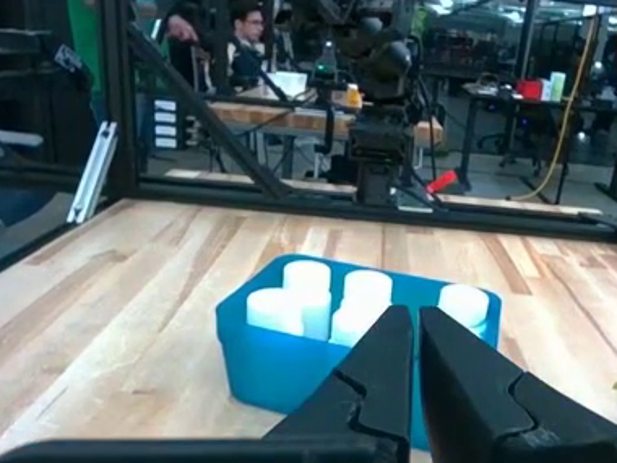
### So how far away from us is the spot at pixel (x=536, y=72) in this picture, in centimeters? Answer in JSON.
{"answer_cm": 394}

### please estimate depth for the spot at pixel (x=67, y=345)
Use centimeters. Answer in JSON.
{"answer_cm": 43}

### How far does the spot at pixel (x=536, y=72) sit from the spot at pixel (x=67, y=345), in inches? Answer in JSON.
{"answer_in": 167}

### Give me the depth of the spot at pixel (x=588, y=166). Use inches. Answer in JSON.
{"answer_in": 158}

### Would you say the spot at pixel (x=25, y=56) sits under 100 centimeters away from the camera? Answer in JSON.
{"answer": true}

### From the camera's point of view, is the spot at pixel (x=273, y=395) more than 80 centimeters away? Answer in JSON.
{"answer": false}

